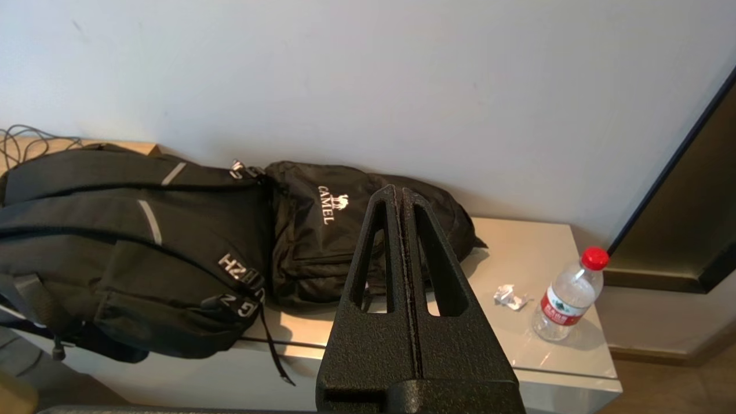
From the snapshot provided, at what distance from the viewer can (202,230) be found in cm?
60.0

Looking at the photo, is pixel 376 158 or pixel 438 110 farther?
pixel 376 158

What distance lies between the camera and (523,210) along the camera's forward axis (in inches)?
32.87

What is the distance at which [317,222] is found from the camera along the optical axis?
71.2 cm

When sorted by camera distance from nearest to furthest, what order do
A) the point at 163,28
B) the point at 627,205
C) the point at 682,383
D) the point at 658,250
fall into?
the point at 163,28 < the point at 627,205 < the point at 658,250 < the point at 682,383

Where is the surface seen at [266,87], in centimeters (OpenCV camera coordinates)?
(-19.1, -22.4, 70.6)

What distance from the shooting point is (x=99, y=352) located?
0.57m

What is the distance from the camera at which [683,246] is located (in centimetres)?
87.6

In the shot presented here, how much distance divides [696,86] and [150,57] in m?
0.94

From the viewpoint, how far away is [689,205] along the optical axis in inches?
30.78

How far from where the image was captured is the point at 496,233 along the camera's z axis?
826mm

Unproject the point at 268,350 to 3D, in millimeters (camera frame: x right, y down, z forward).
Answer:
(-179, 259, 671)

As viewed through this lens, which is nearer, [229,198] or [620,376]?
[229,198]

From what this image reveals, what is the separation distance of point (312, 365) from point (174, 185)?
40.2 centimetres

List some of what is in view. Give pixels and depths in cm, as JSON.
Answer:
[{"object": "red cap", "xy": [595, 259], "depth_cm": 52.3}, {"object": "black fabric backpacks", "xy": [140, 248], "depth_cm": 55.6}]

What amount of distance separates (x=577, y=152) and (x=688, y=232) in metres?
0.39

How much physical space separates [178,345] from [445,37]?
62.4 centimetres

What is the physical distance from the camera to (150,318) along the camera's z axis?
534 mm
